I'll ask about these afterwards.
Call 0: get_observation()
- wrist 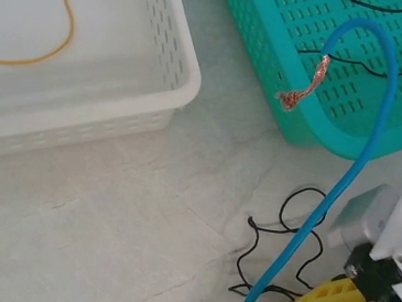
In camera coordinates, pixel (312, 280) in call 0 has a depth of 0.310 metres.
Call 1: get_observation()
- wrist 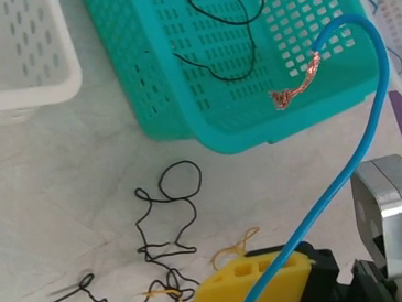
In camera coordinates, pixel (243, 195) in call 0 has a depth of 0.320 metres.
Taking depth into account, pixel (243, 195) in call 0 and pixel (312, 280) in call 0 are 0.081 metres apart.
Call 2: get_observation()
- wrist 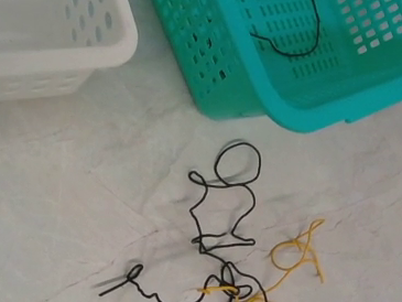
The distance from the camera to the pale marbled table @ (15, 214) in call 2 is 0.249 metres.
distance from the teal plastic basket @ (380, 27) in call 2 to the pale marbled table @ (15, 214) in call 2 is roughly 0.351 metres
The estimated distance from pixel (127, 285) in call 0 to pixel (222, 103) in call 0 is 0.151 metres.
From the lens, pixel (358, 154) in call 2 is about 0.411 metres away.
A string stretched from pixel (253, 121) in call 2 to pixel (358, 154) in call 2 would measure 0.126 metres.
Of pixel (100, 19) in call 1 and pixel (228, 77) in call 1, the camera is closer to pixel (100, 19) in call 1.
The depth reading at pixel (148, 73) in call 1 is 0.306 metres.
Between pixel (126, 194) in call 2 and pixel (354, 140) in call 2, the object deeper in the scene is pixel (354, 140) in call 2.
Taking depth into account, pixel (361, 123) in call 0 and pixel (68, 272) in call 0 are 0.251 metres apart.
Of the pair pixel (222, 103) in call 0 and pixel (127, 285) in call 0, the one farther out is pixel (222, 103) in call 0.
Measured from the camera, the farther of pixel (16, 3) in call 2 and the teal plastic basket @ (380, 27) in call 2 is the teal plastic basket @ (380, 27) in call 2.
